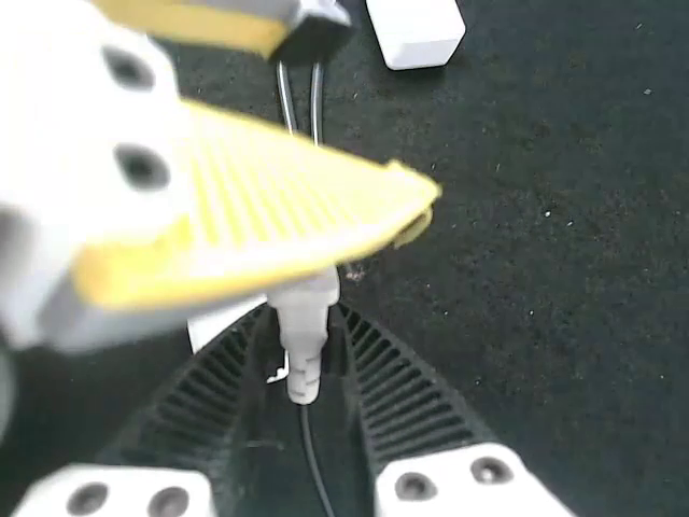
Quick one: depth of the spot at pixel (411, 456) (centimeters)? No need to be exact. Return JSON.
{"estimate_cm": 8}
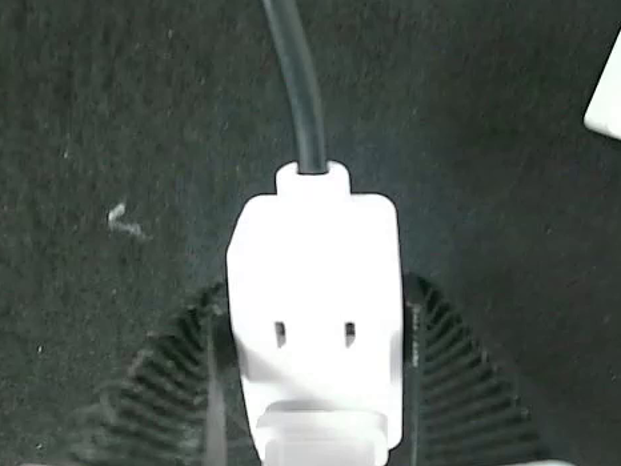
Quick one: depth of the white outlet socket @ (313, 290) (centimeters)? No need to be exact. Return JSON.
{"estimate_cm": 11}
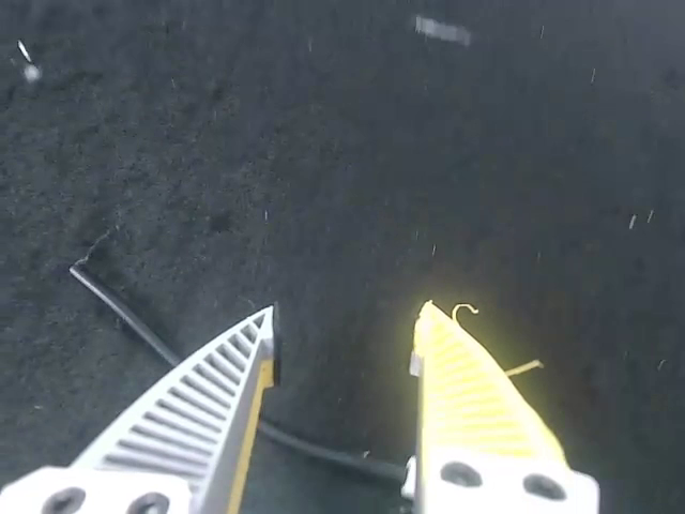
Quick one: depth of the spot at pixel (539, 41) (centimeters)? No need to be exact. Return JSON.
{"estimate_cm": 26}
